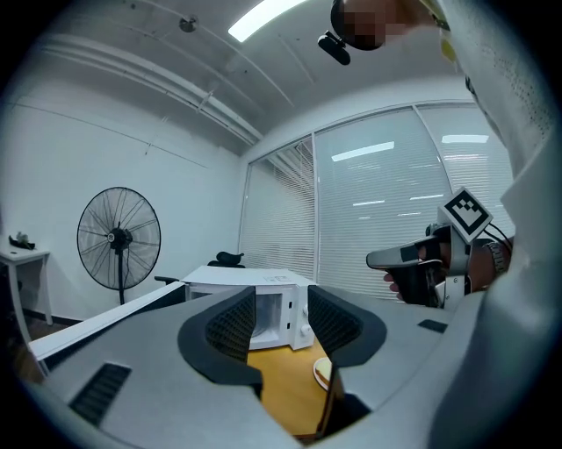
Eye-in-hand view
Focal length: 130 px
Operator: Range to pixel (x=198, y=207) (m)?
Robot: 1.70 metres
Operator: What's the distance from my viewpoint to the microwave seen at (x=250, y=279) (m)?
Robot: 0.46 metres
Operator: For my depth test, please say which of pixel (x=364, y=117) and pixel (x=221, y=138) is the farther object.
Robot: Pixel (x=221, y=138)
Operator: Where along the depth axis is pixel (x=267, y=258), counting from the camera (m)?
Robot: 1.53 metres
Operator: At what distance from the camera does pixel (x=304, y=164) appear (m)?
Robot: 1.47 metres
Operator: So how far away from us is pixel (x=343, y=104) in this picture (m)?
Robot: 1.25 metres
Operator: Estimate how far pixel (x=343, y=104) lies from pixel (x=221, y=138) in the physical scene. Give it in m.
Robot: 2.06 metres
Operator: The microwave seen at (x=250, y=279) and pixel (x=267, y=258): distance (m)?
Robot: 1.09 metres
